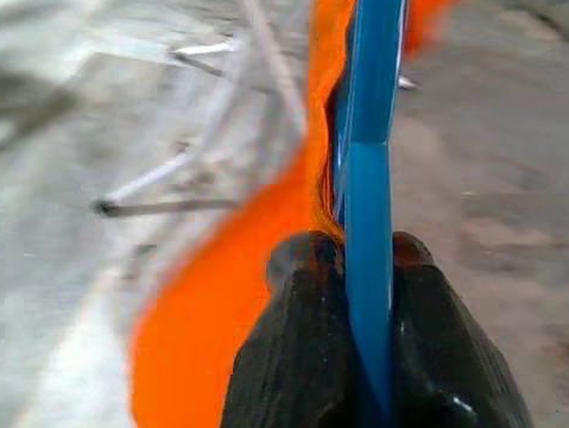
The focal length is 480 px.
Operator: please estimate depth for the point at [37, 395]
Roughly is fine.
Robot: 72 centimeters
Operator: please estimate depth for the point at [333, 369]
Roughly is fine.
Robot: 6 centimeters
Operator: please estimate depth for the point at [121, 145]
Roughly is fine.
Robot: 102 centimeters
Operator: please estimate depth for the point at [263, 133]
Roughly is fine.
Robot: 107 centimeters
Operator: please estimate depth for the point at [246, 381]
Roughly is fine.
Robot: 6 centimeters
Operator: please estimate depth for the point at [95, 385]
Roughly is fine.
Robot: 73 centimeters
